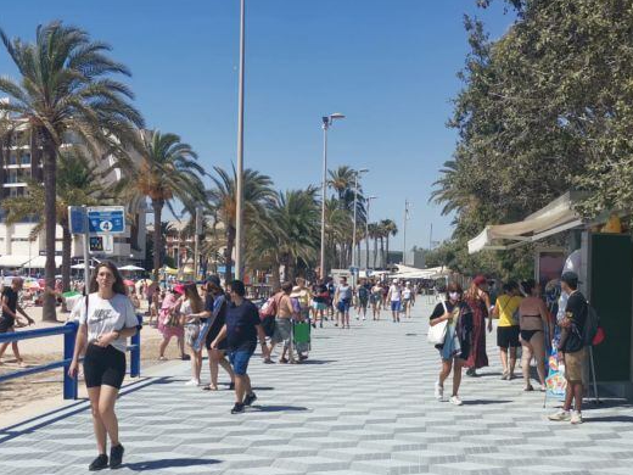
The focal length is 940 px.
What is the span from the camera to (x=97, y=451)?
326 inches

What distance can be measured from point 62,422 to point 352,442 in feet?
10.9

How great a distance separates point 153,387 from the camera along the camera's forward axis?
1373cm

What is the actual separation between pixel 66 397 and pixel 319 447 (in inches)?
175

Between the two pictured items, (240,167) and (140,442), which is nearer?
(140,442)

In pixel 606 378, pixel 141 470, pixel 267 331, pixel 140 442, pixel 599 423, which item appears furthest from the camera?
pixel 267 331

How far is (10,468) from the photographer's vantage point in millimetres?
7453

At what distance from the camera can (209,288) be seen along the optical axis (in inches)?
488

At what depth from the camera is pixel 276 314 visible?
18.6 meters

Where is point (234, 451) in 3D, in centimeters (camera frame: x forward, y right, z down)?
(841, -75, 195)

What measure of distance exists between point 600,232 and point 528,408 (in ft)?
9.03

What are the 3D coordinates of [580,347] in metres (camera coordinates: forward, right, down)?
(10.35, 2.92, 1.23)

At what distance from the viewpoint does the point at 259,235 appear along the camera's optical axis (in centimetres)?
5814

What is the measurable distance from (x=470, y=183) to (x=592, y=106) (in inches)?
658

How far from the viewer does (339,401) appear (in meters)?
12.4

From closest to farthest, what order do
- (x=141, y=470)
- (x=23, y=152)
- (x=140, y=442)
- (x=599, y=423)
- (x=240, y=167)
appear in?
1. (x=141, y=470)
2. (x=140, y=442)
3. (x=599, y=423)
4. (x=240, y=167)
5. (x=23, y=152)

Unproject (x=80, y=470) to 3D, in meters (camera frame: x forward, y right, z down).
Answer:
(7.41, -1.91, 1.89)

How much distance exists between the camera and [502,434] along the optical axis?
9.76 m

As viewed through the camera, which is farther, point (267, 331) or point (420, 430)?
point (267, 331)

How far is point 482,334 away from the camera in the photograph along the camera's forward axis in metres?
15.3

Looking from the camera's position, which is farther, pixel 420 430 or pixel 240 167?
pixel 240 167

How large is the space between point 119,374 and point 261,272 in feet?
200

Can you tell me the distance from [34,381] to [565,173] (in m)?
11.2
